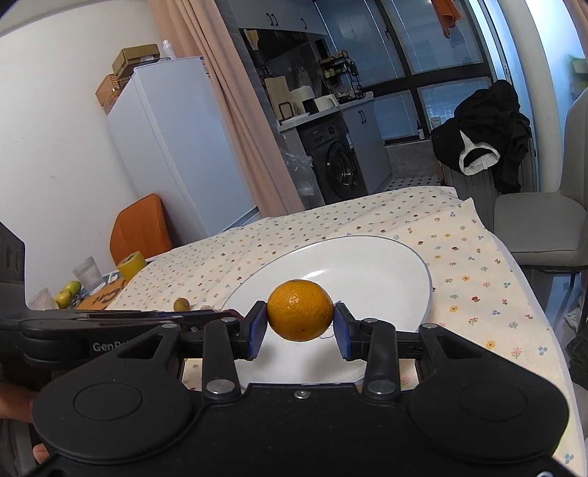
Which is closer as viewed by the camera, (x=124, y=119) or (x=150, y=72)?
(x=150, y=72)

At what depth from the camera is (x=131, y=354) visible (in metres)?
0.068

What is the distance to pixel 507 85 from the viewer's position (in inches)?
29.54

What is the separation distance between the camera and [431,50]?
1.846 m

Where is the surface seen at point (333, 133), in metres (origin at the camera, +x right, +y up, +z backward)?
(0.224, 0.794, -1.871)

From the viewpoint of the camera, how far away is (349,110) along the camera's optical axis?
2.085 m

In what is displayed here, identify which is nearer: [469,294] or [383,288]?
[469,294]

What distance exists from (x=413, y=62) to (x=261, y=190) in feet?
6.635

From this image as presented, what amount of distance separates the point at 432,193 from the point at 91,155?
160.5cm

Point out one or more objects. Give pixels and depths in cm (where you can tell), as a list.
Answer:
- yellow tape roll (131,263): 60.5 cm
- orange chair (142,229): 119.5 cm
- glass (88,273)

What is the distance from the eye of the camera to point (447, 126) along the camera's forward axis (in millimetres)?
942

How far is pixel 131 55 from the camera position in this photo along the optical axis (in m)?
0.853

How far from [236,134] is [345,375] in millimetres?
1256

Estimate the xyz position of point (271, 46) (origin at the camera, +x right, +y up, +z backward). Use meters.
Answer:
(-0.235, 1.504, -1.696)

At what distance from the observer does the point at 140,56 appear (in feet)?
2.922

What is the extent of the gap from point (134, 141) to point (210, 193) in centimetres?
49.1

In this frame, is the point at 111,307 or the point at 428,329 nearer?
the point at 428,329

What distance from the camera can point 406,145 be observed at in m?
2.456
